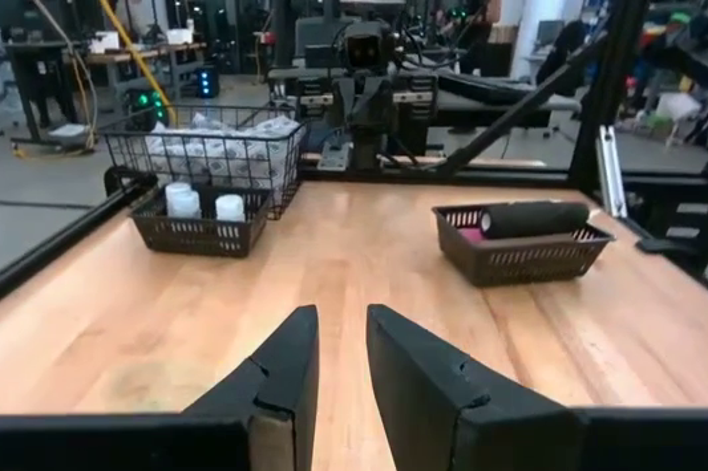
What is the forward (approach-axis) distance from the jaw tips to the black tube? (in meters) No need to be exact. About 0.34 m, forward only.
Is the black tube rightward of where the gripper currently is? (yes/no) yes
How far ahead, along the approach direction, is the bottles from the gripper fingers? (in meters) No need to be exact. The bottles is 0.40 m ahead.
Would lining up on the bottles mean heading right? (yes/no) no
